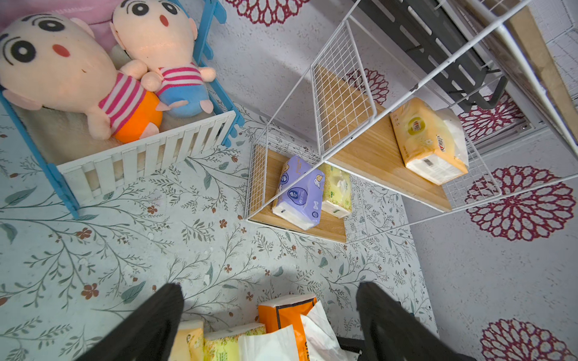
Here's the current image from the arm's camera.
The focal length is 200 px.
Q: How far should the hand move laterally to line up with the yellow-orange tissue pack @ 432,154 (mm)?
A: 245 mm right, approximately.
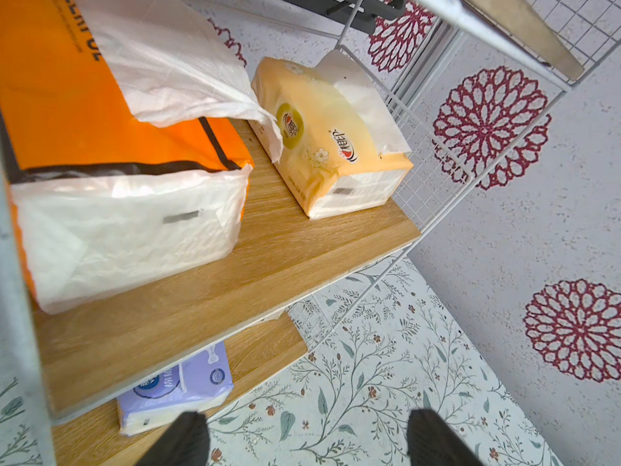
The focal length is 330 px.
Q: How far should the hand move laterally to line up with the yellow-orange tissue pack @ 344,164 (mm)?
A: 19 mm right, approximately.
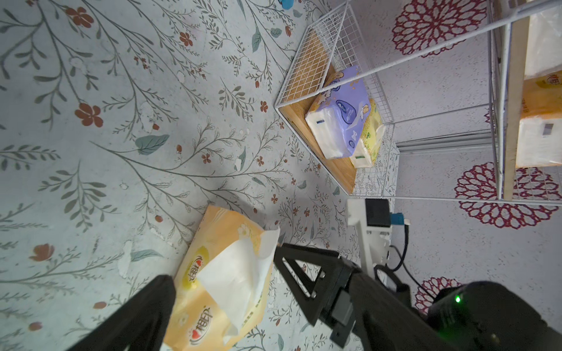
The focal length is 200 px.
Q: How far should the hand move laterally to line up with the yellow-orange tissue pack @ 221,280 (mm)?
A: 37 mm left, approximately.
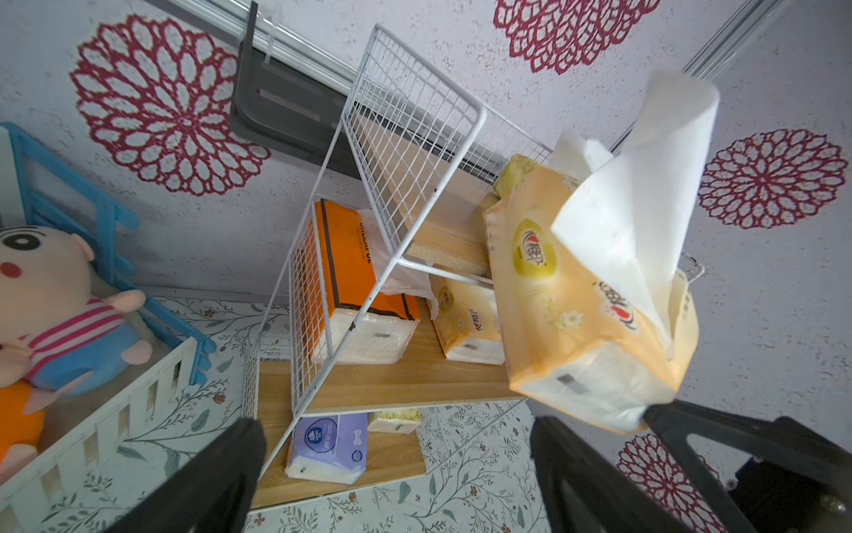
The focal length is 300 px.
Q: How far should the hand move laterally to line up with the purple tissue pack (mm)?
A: 104 mm left, approximately.
